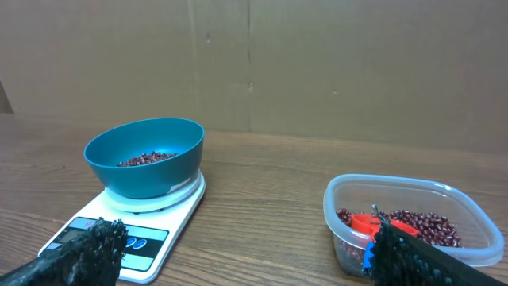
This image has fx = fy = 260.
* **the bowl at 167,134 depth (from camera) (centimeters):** 45.5
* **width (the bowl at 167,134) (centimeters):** 13.9
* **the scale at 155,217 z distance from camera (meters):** 0.341
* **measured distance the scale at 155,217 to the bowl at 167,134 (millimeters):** 162
